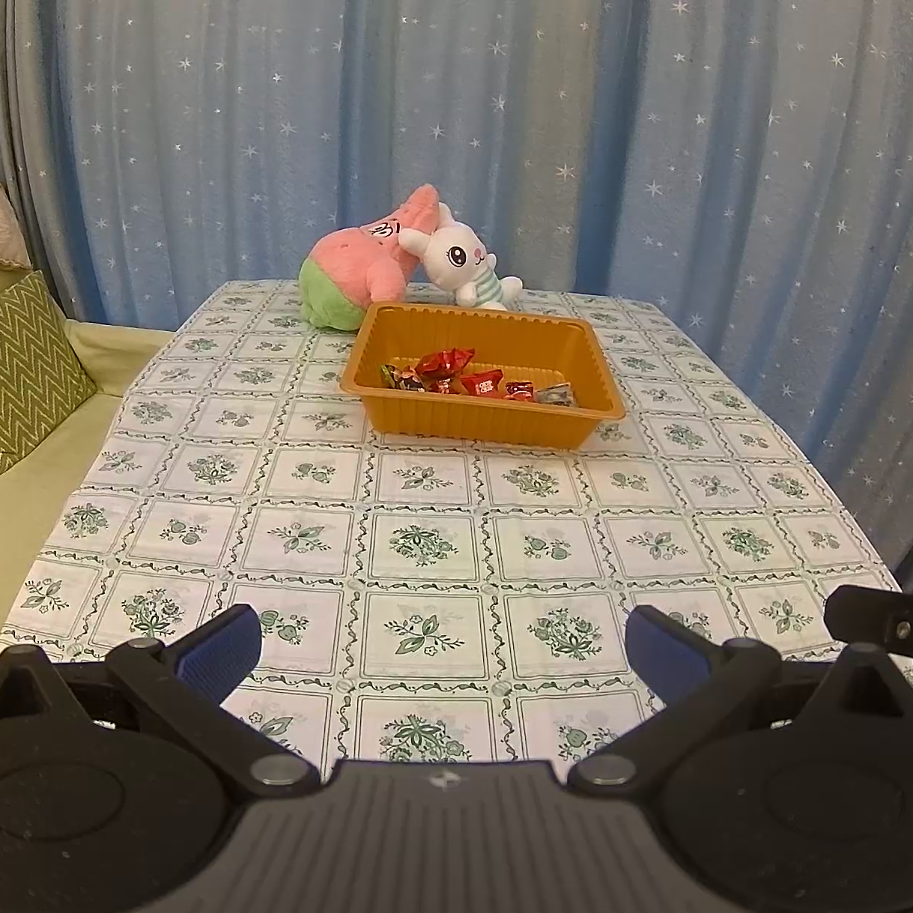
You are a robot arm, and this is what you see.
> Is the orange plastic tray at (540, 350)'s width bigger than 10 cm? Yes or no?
yes
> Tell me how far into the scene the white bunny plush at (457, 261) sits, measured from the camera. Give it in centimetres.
71.8 cm
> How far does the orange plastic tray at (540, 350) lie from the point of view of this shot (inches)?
26.3 in
